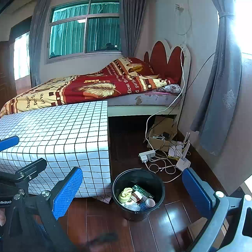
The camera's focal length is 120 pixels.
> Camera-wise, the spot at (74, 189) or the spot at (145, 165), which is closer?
The spot at (74, 189).
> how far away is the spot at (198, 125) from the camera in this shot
About 0.709 m.
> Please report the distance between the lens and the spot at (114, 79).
About 1.197 m.
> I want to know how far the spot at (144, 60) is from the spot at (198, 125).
About 1.895 m.
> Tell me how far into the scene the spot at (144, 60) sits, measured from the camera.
About 2.084 m.
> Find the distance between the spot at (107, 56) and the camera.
About 2.022 m.
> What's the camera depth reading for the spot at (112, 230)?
About 0.453 m.
